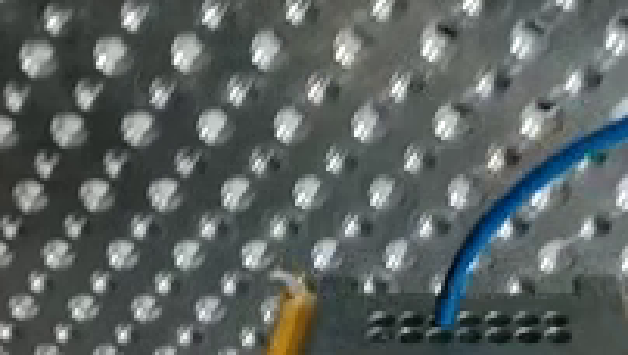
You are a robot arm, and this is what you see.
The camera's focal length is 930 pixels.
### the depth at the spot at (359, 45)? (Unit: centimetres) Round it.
21 cm.

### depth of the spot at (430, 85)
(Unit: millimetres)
210 mm.

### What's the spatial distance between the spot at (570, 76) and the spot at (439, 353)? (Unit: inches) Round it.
4 in.

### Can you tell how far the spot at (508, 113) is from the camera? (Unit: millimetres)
207 mm.

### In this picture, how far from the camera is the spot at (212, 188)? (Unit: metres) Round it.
0.25 m.

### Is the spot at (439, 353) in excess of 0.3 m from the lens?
No.

